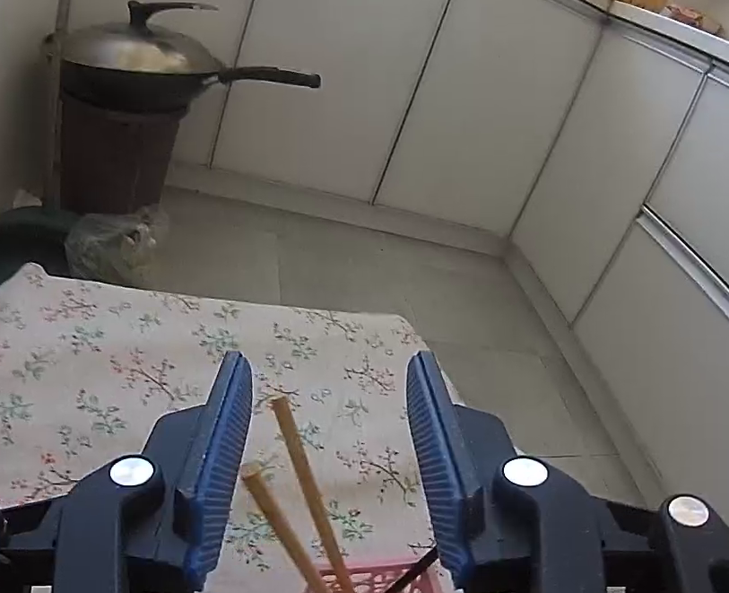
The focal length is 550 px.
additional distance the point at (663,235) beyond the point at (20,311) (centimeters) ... 48.1
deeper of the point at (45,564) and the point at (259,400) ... point at (259,400)
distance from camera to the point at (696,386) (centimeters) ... 82.0
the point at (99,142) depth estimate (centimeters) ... 85.2
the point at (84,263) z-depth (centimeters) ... 76.1
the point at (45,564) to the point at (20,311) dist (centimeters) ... 48.5
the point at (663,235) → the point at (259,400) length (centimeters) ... 82.7
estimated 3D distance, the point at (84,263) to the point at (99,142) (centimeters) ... 23.9
